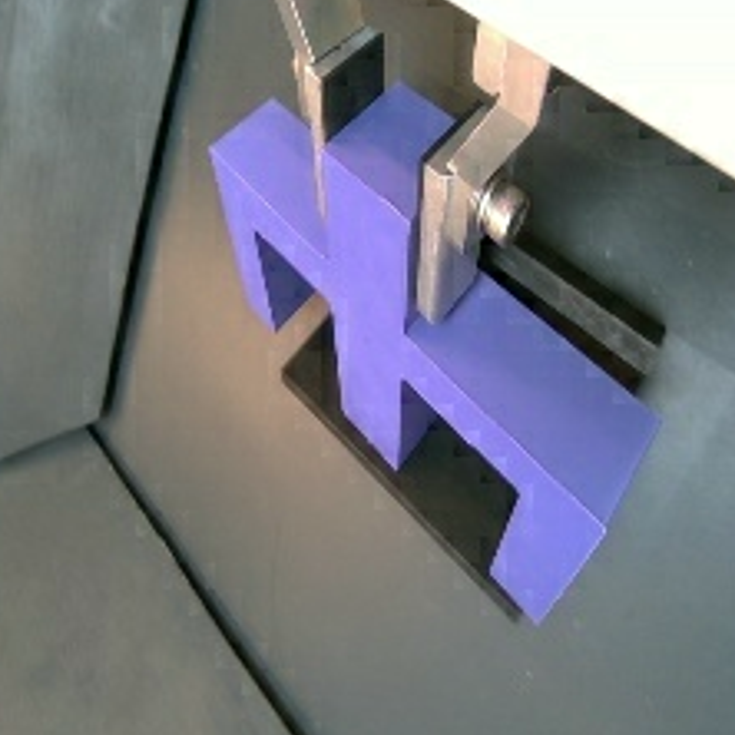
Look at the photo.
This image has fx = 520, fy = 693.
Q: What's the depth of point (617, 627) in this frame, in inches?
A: Roughly 8in.
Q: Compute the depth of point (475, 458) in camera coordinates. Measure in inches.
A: Roughly 8in.
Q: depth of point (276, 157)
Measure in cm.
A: Roughly 18cm.
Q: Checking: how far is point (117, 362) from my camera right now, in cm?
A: Roughly 35cm.
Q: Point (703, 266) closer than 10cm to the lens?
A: No.
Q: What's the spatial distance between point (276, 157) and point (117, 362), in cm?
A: Roughly 23cm.
